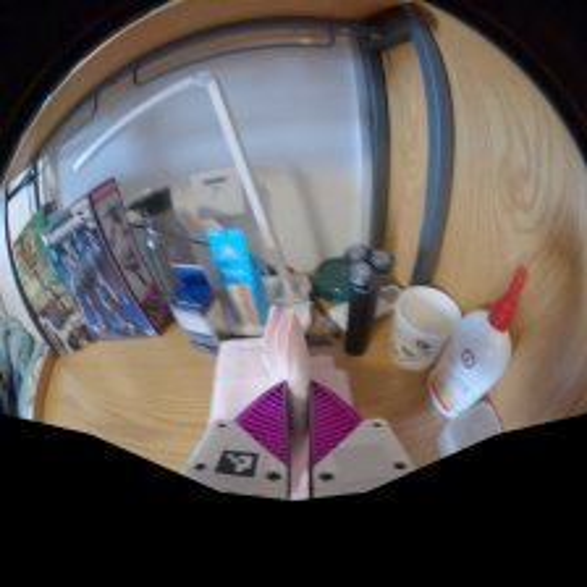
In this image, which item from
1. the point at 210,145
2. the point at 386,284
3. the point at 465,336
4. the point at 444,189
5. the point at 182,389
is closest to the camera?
the point at 465,336

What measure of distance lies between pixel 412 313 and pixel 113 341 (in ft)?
1.939

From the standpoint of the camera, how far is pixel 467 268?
0.230 metres

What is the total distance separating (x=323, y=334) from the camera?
0.369 m

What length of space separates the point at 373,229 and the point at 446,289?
8.69 inches

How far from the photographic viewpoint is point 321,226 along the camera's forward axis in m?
0.483

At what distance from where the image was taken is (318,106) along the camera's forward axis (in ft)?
1.058

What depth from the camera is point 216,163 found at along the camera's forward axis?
0.371 m

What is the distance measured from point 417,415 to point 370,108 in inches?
19.69

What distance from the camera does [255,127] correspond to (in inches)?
13.33

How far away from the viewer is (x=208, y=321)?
29.8cm

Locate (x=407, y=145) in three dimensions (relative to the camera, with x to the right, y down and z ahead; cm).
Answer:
(18.8, -24.4, 28.4)

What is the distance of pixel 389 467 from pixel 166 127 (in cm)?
53.8

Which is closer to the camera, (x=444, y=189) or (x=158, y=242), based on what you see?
(x=444, y=189)

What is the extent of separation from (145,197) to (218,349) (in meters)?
0.255

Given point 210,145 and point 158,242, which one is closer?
point 158,242

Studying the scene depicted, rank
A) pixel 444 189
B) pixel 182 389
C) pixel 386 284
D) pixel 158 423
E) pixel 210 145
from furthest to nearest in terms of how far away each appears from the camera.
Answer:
1. pixel 386 284
2. pixel 210 145
3. pixel 182 389
4. pixel 158 423
5. pixel 444 189

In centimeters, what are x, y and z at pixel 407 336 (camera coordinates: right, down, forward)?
(14.0, 5.4, 25.6)

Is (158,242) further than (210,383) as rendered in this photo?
No

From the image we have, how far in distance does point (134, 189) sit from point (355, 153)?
0.468 meters

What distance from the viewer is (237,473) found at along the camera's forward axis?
0.203ft

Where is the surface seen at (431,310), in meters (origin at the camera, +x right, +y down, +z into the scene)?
(0.203, 0.026, 0.296)

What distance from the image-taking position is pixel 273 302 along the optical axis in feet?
1.228
